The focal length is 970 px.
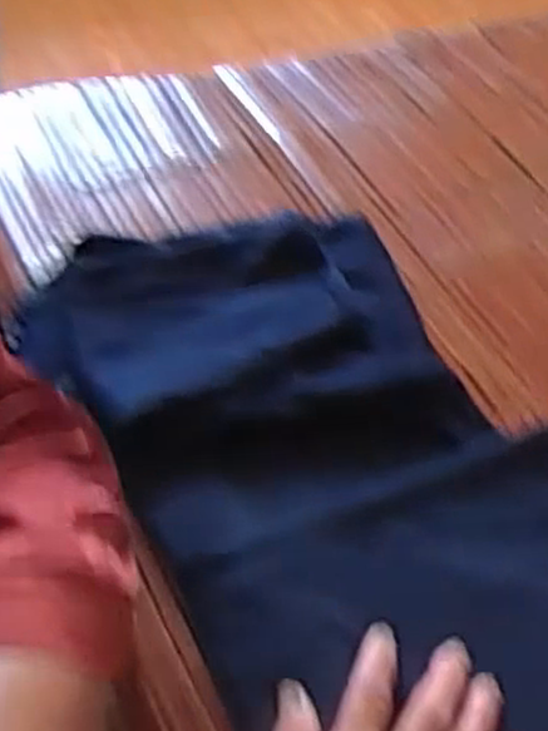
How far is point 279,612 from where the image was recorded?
0.532m

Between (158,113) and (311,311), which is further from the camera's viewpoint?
(158,113)

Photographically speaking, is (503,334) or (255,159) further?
(255,159)

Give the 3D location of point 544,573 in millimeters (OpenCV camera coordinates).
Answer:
(157, 120, 561)

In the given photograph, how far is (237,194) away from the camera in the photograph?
79.1cm

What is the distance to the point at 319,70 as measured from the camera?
0.888m

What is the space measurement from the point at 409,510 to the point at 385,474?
27 millimetres

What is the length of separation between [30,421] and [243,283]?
36.1 cm

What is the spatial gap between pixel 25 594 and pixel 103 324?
385 mm

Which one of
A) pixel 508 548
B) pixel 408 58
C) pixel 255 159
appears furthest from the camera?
pixel 408 58

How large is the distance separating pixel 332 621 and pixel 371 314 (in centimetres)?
22.0

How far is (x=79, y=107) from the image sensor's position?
827 millimetres

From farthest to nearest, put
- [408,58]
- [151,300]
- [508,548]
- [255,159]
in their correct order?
[408,58], [255,159], [151,300], [508,548]

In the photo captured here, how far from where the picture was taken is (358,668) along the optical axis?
1.678 feet

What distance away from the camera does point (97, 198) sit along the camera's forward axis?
2.576 feet

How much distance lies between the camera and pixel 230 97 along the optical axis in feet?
2.774

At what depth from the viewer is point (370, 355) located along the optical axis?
0.639 m

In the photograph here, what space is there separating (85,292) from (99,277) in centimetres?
1.5

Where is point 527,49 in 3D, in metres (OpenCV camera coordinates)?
(0.247, -0.309, 0.933)

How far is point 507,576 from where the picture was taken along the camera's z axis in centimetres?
56.0

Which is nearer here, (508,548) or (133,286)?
(508,548)

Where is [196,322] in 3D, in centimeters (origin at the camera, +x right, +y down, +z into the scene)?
(-5.1, -2.9, 64.6)

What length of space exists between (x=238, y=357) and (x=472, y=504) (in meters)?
0.173
